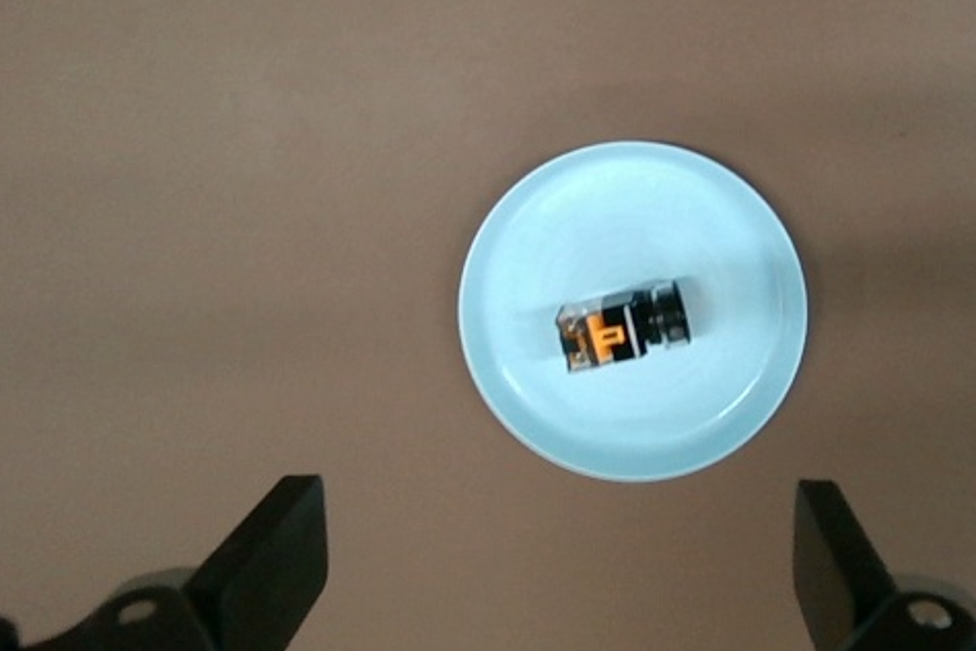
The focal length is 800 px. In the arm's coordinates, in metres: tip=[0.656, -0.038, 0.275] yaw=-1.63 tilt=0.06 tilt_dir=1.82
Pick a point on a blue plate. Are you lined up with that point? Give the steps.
Blue plate: pixel (614, 217)
Spot straight below the gripper: (620, 282)
Offset right in the picture ≈ -0.002 m
Offset up in the picture ≈ 0.036 m
Picture right, in the arm's axes = (cos(yaw), sin(yaw)) = (cos(-1.63), sin(-1.63)) = (-0.059, -0.998)
Picture up, in the arm's axes = (-sin(yaw), cos(yaw)) = (0.998, -0.059)
Move = offset right · picture right + offset up · picture up = -0.002 · (-0.059, -0.998) + 0.036 · (0.998, -0.059) = (0.036, 0.000) m
Target = tip + move = (0.656, -0.038) + (0.036, 0.000) = (0.692, -0.038) m
Distance to move = √(0.036² + 0.000²) = 0.036 m
Lined up (within 0.02 m)? 0.036 ≥ 0.02, so no
